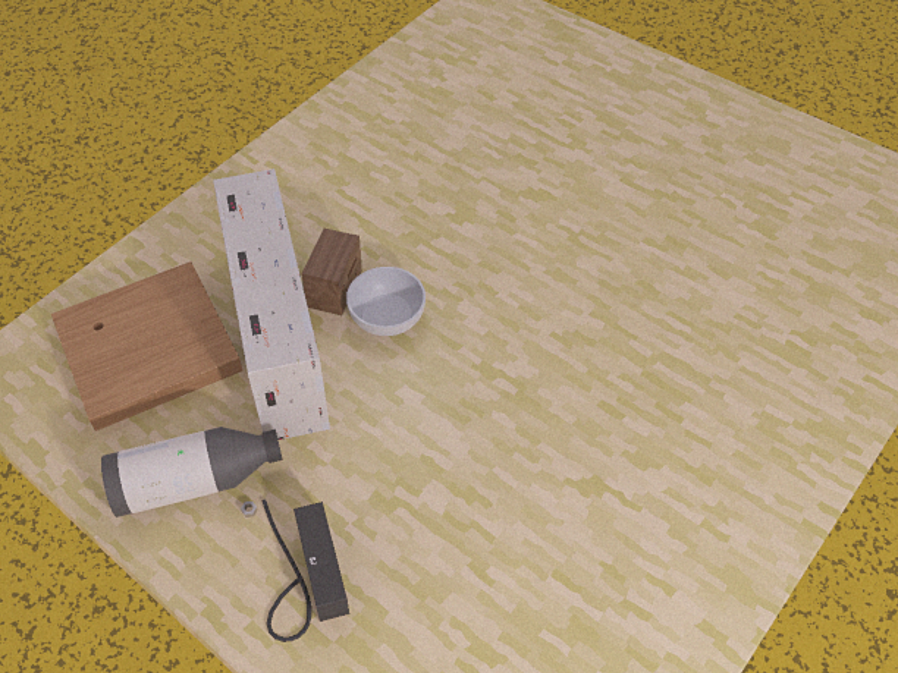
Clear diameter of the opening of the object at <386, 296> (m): 0.077 m
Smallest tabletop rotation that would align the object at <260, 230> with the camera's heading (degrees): 18 deg
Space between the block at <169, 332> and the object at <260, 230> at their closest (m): 0.010 m
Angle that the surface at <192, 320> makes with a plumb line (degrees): 90 deg
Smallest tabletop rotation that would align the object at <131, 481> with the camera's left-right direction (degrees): 18 deg
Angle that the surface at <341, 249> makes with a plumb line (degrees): 90 deg
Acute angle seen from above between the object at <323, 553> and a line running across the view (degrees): 73 deg
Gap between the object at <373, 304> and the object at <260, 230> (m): 0.045 m
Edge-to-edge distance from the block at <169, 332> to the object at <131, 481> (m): 0.056 m
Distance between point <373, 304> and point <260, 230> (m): 0.156 m
